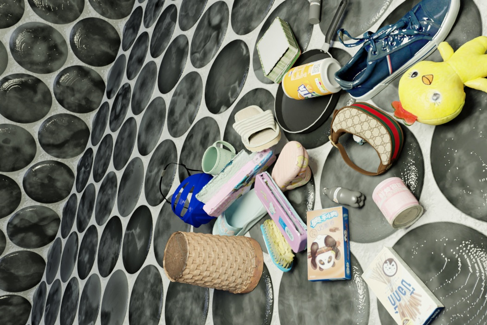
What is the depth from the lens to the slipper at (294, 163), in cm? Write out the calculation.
Edge pixels: (291, 141), (291, 189)
True size across the line of sight ≈ 11.8 cm
Apparent size = 189 - 141 = 48 px
Focal length ≈ 430 px
Depth = focal length * true size / apparent size = 430 * 11.8 / 48 = 105.7 cm
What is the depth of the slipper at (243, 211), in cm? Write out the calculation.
Edge pixels: (213, 234), (256, 194)
True size across the line of sight ≈ 16.0 cm
Apparent size = sqrt((256 - 213)^2 + (234 - 194)^2) = 59 px
Depth = focal length * true size / apparent size = 430 * 16.0 / 59 = 116.6 cm
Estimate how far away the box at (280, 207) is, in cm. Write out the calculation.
Edge pixels: (257, 174), (305, 247)
True size across the line of sight ≈ 20.8 cm
Apparent size = sqrt((305 - 257)^2 + (247 - 174)^2) = 87 px
Depth = focal length * true size / apparent size = 430 * 20.8 / 87 = 102.8 cm
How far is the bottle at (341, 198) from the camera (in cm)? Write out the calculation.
Edge pixels: (322, 191), (364, 201)
True size across the line of sight ≈ 9.3 cm
Apparent size = sqrt((364 - 322)^2 + (201 - 191)^2) = 43 px
Depth = focal length * true size / apparent size = 430 * 9.3 / 43 = 93.0 cm
